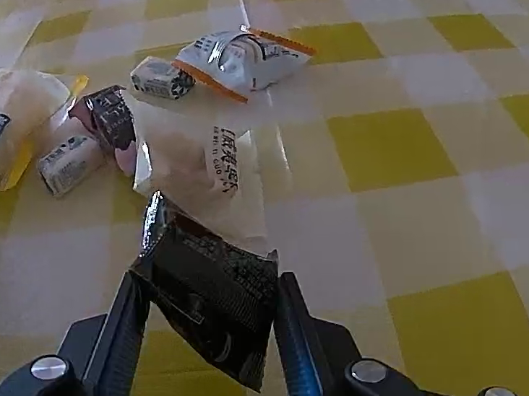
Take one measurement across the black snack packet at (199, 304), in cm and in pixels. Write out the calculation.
Physical size ≈ 2.8 cm
Opposite edges: (183, 338), (231, 244)
Size in the image = √((231 - 183)² + (338 - 244)²) = 106 px
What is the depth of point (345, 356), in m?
0.08
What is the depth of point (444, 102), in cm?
23.1
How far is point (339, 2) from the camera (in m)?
0.34
